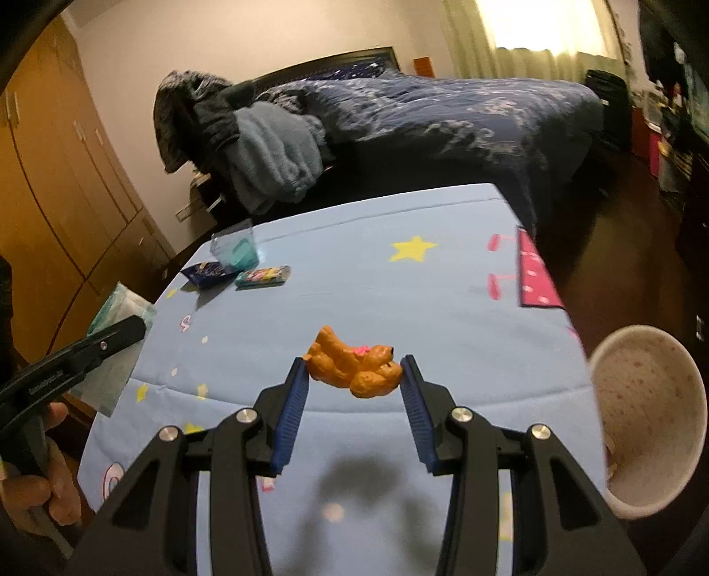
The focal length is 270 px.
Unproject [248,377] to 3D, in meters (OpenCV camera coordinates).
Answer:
(-0.095, 0.073, 0.221)

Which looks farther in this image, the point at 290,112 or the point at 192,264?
the point at 290,112

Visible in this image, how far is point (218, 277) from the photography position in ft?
1.138

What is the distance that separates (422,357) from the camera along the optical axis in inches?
7.32

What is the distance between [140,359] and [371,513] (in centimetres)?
36.9

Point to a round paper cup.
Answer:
(652, 421)

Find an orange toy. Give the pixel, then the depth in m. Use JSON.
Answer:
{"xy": [355, 366], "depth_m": 0.110}

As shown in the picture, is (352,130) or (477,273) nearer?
(477,273)

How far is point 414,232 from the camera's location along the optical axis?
0.303 metres

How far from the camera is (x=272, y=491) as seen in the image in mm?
141

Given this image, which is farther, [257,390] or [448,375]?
[257,390]

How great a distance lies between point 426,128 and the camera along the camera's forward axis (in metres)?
0.539

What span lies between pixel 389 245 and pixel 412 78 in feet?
8.411

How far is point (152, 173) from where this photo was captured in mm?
1504

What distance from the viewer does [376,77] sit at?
1795mm

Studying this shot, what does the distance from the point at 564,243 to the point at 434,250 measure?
0.960 metres

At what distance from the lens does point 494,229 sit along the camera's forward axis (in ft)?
0.867

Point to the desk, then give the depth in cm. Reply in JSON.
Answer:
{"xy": [443, 310], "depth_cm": 21.0}

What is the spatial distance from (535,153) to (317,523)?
70.2cm

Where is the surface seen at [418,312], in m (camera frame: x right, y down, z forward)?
(0.051, 0.014, 0.217)
